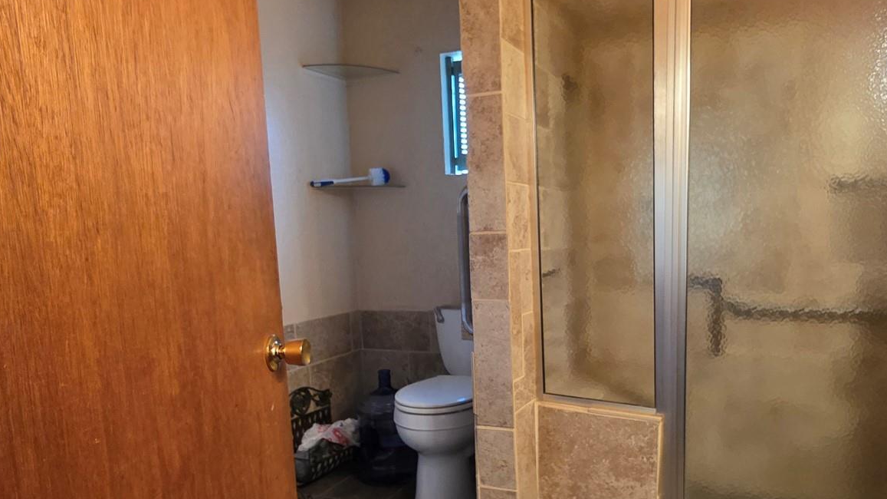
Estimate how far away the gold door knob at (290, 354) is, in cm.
108.5
